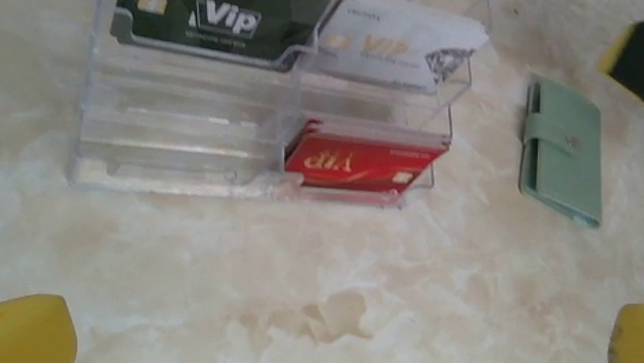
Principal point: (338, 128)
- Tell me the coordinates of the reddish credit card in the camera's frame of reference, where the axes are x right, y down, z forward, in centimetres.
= (-0.2, 1.8, 29.3)
